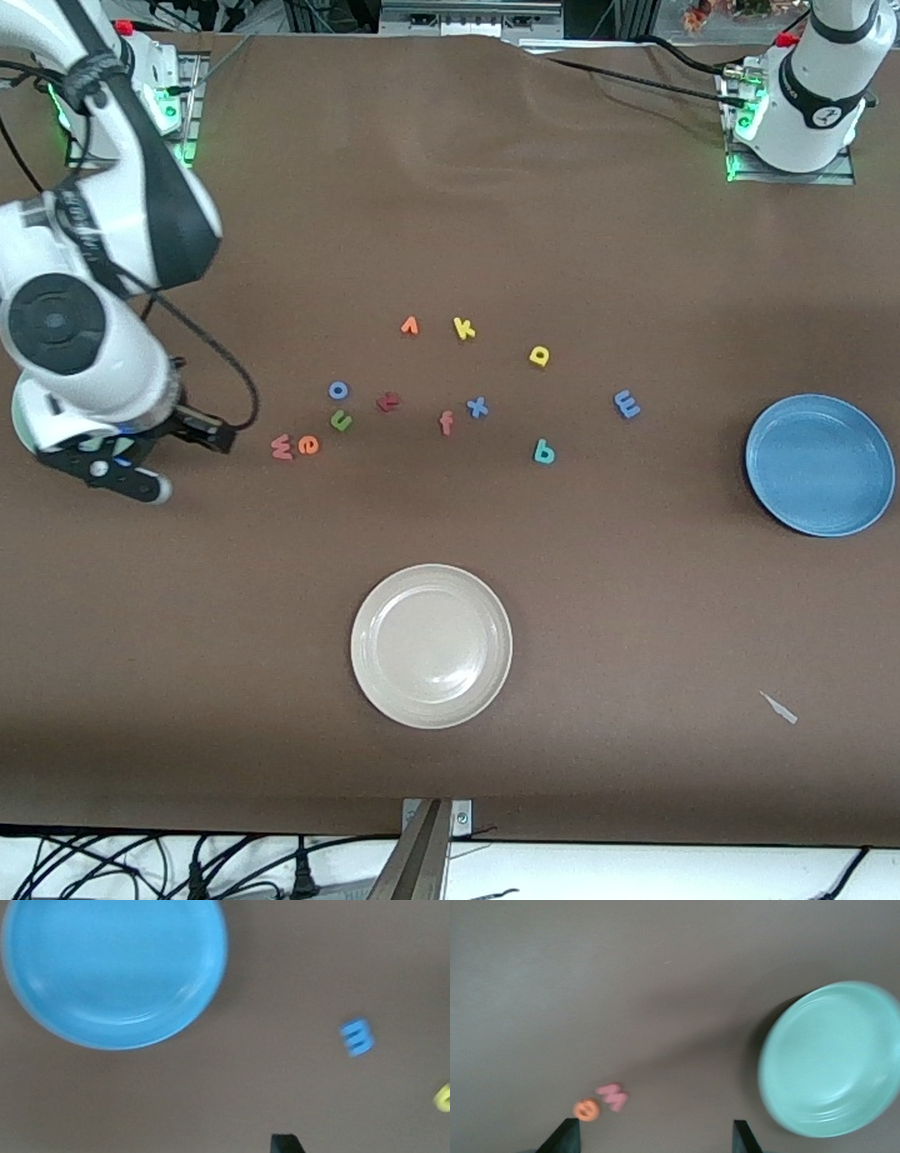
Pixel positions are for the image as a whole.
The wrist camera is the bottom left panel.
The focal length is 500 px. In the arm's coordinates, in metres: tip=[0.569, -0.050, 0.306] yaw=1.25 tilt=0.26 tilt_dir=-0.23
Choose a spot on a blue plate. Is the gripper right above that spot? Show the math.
Blue plate: at (115, 944)
Where the gripper would land: (134, 907)
Offset right in the picture ≈ -0.019 m
Offset up in the picture ≈ -0.035 m
Picture right, in the arm's axes = (cos(yaw), sin(yaw)) = (cos(1.25), sin(1.25)) = (0.315, 0.949)
Picture up, in the arm's axes = (-sin(yaw), cos(yaw)) = (-0.949, 0.315)
Move = offset right × picture right + offset up × picture up = -0.019 × (0.315, 0.949) + (-0.035) × (-0.949, 0.315) = (0.027, -0.029) m
Target = tip + move = (0.569, -0.050) + (0.027, -0.029) = (0.596, -0.079) m
Distance to move = √(0.027² + (-0.029)²) = 0.040 m
Lined up (within 0.02 m)? 0.040 ≥ 0.02, so no
